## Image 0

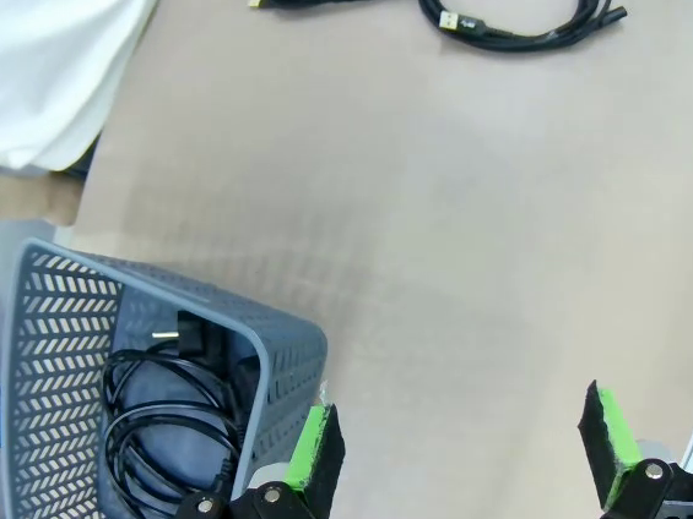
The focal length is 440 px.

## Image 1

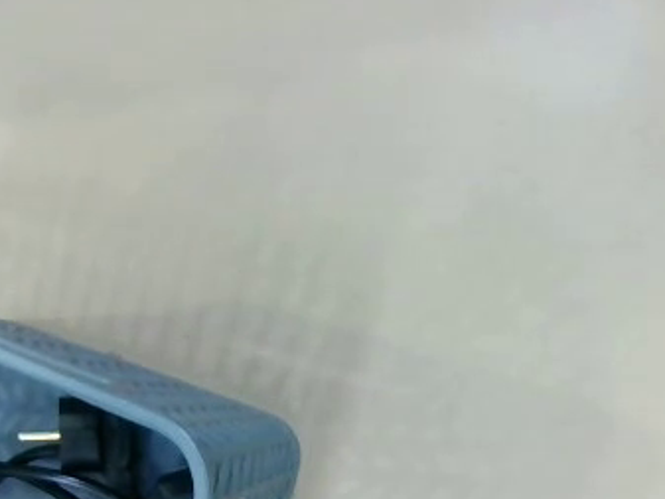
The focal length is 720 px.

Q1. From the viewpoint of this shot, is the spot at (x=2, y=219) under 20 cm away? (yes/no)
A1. no

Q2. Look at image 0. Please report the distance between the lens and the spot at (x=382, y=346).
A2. about 31.8 cm

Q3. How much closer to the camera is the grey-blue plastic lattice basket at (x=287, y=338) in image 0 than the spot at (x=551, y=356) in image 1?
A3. 6.0 cm

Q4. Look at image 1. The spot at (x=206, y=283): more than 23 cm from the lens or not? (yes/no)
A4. yes

